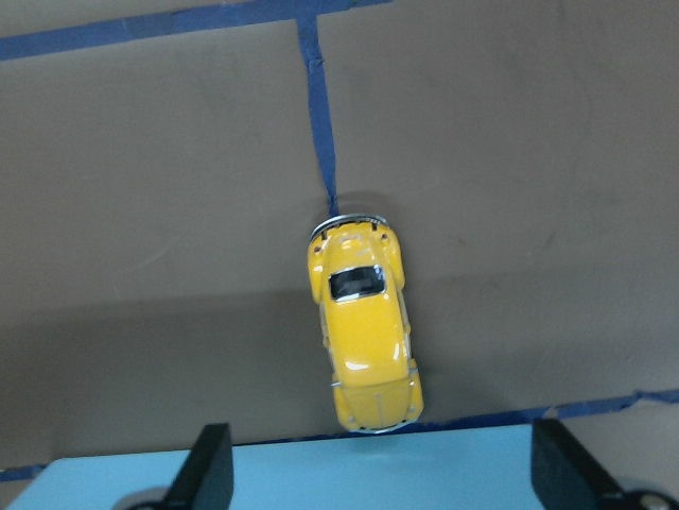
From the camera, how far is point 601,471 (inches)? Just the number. 4.5
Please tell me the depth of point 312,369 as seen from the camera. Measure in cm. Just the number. 28.7
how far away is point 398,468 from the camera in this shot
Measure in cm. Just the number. 26.4
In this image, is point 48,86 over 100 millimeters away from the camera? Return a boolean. true
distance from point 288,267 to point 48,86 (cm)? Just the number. 14.8
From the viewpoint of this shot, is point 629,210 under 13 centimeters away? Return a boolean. false
